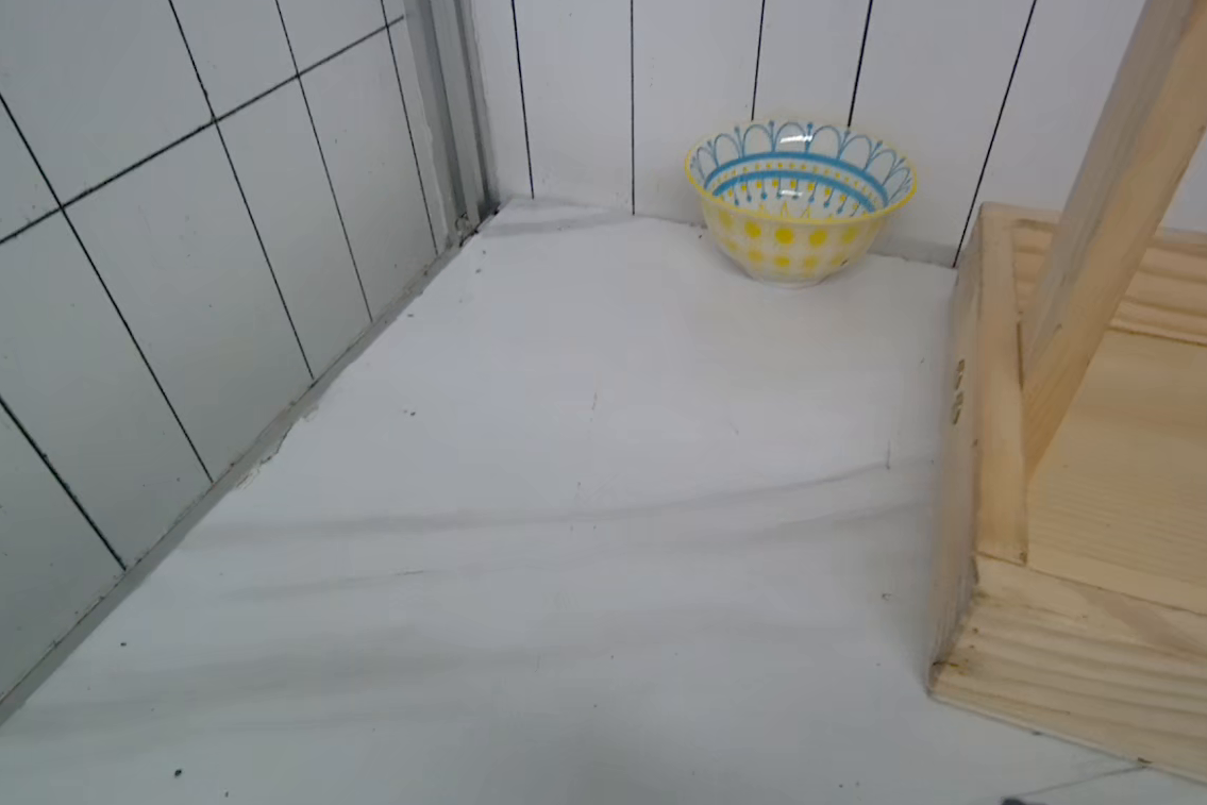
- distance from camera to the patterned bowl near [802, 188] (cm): 39.5
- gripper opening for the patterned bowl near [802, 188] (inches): 4.3
